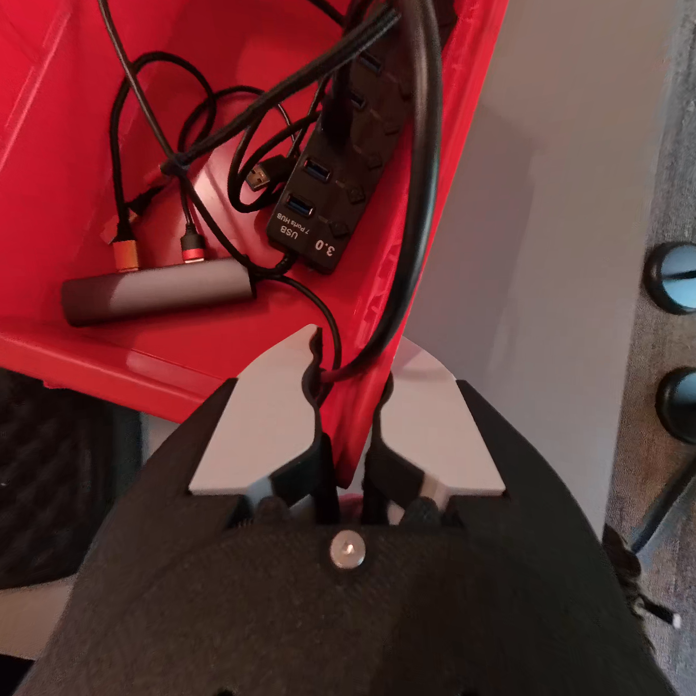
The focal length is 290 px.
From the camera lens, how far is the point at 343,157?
16.3cm

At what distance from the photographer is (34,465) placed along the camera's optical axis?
0.536 feet

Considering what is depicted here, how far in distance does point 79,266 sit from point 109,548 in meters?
0.193

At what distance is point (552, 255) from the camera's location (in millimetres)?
208

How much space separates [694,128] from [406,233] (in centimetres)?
169.8

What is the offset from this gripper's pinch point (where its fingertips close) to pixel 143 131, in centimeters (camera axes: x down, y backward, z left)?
(-13.0, -4.2, 13.0)

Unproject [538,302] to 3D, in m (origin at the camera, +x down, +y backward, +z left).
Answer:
(-0.032, -0.205, -0.133)

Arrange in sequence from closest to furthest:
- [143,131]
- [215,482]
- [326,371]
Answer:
[215,482] → [326,371] → [143,131]

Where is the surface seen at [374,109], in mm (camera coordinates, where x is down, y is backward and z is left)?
(-130, -159, -14)

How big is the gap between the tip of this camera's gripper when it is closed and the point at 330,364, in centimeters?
4.3

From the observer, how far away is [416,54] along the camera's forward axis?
0.057m

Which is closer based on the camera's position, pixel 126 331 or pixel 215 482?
pixel 215 482

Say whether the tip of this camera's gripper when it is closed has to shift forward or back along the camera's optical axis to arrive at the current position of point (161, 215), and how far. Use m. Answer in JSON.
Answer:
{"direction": "forward", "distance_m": 0.041}

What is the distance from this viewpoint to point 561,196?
0.211 meters

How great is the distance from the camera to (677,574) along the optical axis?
0.909m

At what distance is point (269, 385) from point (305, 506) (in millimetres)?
70

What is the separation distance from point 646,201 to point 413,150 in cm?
26.6

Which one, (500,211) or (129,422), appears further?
(500,211)

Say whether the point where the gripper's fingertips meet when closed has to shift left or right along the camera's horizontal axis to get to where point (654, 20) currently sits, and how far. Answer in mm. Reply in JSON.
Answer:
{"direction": "right", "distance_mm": 236}

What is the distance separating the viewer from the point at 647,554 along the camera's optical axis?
90.6 centimetres

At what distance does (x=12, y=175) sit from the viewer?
5.57 inches

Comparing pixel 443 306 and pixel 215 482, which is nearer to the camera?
pixel 215 482

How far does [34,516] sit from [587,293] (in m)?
0.370

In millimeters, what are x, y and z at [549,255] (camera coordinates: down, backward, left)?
(-66, -208, -143)

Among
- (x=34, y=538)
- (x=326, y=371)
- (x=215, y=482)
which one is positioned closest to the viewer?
(x=215, y=482)

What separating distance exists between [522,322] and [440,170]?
0.143 meters

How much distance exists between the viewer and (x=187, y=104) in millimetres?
189
